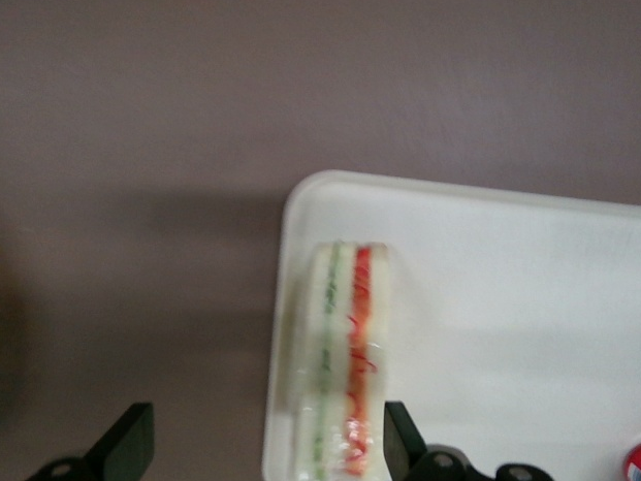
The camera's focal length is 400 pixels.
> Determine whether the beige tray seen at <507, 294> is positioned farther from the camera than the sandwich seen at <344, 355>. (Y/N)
Y
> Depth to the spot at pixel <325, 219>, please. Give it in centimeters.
28.0 cm, roughly.
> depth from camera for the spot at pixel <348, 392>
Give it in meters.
The spot at pixel <348, 392> sits about 0.220 m away.
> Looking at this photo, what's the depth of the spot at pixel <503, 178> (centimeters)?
It's roughly 26.8 cm from the lens.
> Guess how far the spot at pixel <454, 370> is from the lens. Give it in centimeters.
29.4 cm.
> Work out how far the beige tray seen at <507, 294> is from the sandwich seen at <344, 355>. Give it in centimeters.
Looks like 13.4 cm.
